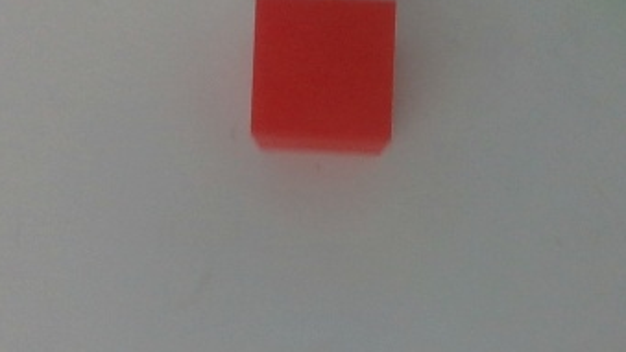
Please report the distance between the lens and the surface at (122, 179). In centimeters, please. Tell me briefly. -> Roughly 34.2 cm from the viewpoint.
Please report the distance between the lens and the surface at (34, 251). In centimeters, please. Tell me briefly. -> Roughly 33.9 cm from the viewpoint.
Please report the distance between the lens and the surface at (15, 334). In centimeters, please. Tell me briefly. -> Roughly 33.5 cm from the viewpoint.
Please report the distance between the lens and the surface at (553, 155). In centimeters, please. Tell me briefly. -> Roughly 34.2 cm from the viewpoint.
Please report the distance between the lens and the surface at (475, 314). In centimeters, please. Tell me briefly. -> Roughly 33.6 cm from the viewpoint.
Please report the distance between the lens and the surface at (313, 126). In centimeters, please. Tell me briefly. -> Roughly 29.1 cm from the viewpoint.
